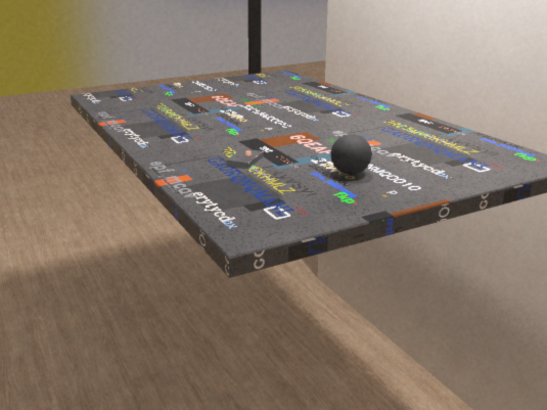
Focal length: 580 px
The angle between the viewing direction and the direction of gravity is 66 degrees.
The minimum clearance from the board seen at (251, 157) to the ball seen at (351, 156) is 0.133 meters.
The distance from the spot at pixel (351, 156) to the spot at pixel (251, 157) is 0.181 meters.
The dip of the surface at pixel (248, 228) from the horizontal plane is 0 degrees.
